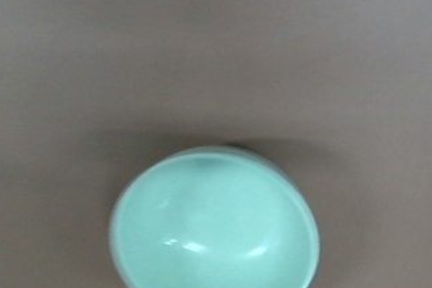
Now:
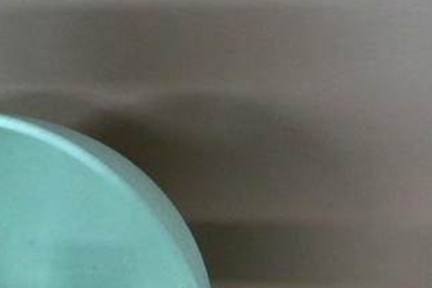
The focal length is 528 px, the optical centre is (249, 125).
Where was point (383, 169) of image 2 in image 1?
[297, 179]
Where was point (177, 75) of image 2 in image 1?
[189, 125]
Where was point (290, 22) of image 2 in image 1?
[249, 102]
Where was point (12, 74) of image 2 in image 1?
[102, 119]
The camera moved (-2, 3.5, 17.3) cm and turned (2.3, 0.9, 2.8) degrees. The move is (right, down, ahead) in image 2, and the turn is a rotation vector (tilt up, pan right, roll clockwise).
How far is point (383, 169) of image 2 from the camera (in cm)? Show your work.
Match in image 1: (297, 179)
Lens distortion: small
Corrected for the turn = (297, 179) rotated by (-2.3, -0.9, -2.8) degrees = (292, 198)
Shift in x = 292 − 383 = -91 px
Pixels from centre = 292 − 249 = 43 px
Depth = (focal length × move right − pixels from centre × move ahead) ÷ shift = (528 × (-2) − 43 × 17.3) ÷ (-91) = (-1056 − 743.9) ÷ (-91) = -1799.9 ÷ (-91) = 19.8 cm
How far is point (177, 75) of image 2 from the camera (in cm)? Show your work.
Match in image 1: (189, 125)
Lens distortion: small
Corrected for the turn = (189, 125) rotated by (-2.3, -0.9, -2.8) degrees = (181, 149)
Shift in y = 149 − 75 = 74 px
Pixels from centre = 149 − 125 = 24 px
Depth = (focal length × move down − pixels from centre × move ahead) ÷ shift = (528 × 3.5 − 24 × 17.3) ÷ 74 = (1848 − 415.2) ÷ 74 = 1432.8 ÷ 74 = 19.4 cm
